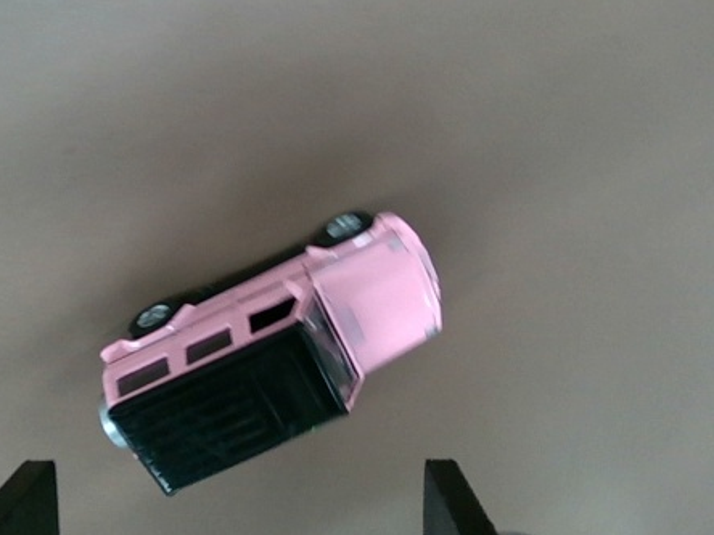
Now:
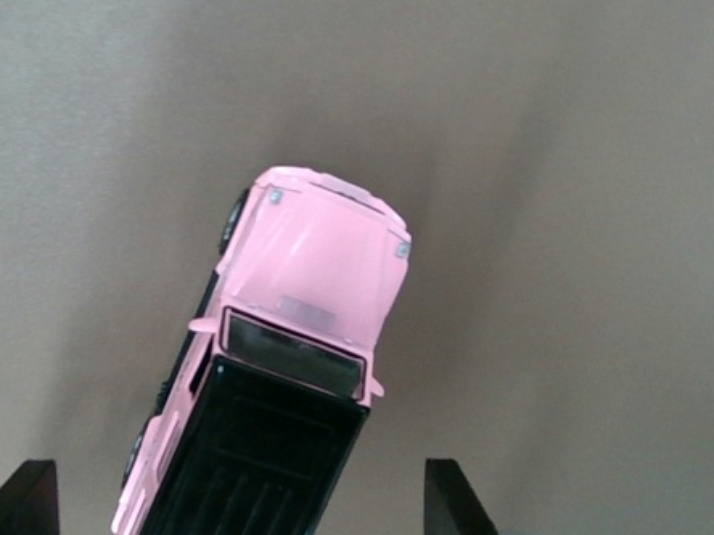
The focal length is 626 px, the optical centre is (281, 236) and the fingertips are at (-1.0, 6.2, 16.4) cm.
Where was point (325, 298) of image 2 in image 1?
[368, 325]
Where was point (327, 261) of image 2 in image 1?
[385, 301]
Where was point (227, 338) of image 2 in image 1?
[306, 312]
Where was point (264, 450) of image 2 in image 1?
[275, 394]
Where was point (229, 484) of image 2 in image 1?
[239, 398]
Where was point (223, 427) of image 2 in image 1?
[265, 364]
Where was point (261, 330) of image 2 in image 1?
[323, 319]
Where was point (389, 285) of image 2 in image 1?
[405, 343]
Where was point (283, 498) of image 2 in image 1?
[260, 429]
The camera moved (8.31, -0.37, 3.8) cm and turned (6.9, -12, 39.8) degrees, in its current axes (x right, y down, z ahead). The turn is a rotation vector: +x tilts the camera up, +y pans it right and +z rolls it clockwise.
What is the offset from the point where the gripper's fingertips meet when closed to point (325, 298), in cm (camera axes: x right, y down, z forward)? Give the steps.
Same point in image 1: (368, 325)
Lens distortion: small
Corrected for the turn = (368, 325) rotated by (-6.9, 12, -39.8) degrees = (567, 276)
Shift in x = 567 − 325 = 242 px
Pixels from centre = 567 − 281 = 286 px
Depth = (focal length × move right − pixels from centre × move ahead) ÷ shift = (626 × 8.31 − 286 × 3.8) ÷ 242 = (5202.06 − 1086.8) ÷ 242 = 4115.26 ÷ 242 = 17.0 cm
Right of the camera = (x − centre x) × depth ÷ focal length = (325 − 281) × 17.0 ÷ 626 = 1.2 cm
Down from the camera = (y − centre y) × depth ÷ focal length = (298 − 236) × 17.0 ÷ 626 = 1.7 cm
Offset = (right, down, depth) − fingertips = (1.2, 1.7, 17.0) − (-1.0, 6.2, 16.4) = (2.2, -4.5, 0.6) cm
If I closed now, would that point be between the fingertips? no
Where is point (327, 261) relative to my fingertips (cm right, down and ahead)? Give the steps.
Same point in image 1: (385, 301)
Lens distortion: small
Corrected for the turn = (385, 301) rotated by (-6.9, 12, -39.8) degrees = (564, 244)
Shift in x = 564 − 327 = 237 px
Pixels from centre = 564 − 281 = 283 px
Depth = (focal length × move right − pixels from centre × move ahead) ÷ shift = (626 × 8.31 − 283 × 3.8) ÷ 237 = (5202.06 − 1075.4) ÷ 237 = 4126.66 ÷ 237 = 17.4 cm
Right of the camera = (x − centre x) × depth ÷ focal length = (327 − 281) × 17.4 ÷ 626 = 1.3 cm
Down from the camera = (y − centre y) × depth ÷ focal length = (261 − 236) × 17.4 ÷ 626 = 0.7 cm
Offset = (right, down, depth) − fingertips = (1.3, 0.7, 17.4) − (-1.0, 6.2, 16.4) = (2.3, -5.5, 1.0) cm
If I closed now, would that point be between the fingertips? no
